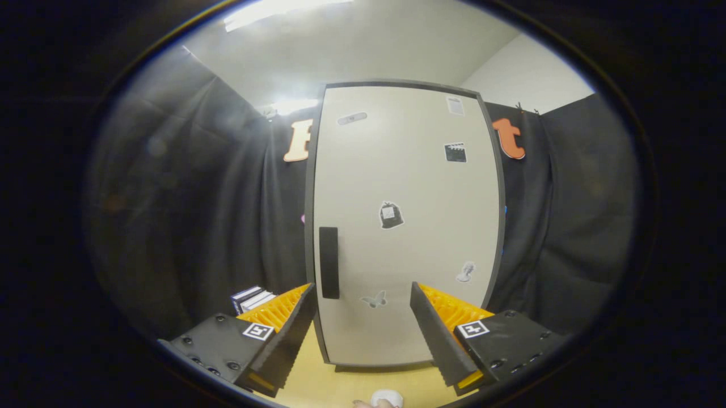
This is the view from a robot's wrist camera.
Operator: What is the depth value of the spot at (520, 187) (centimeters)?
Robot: 52.5 cm
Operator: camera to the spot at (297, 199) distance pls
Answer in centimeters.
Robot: 88.8 cm
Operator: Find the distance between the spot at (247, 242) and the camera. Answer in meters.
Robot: 0.837 m
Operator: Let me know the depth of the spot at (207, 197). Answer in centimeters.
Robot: 59.1 cm
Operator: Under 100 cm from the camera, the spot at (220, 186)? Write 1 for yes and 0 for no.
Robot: 1
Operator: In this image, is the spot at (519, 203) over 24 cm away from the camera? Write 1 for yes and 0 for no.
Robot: 1
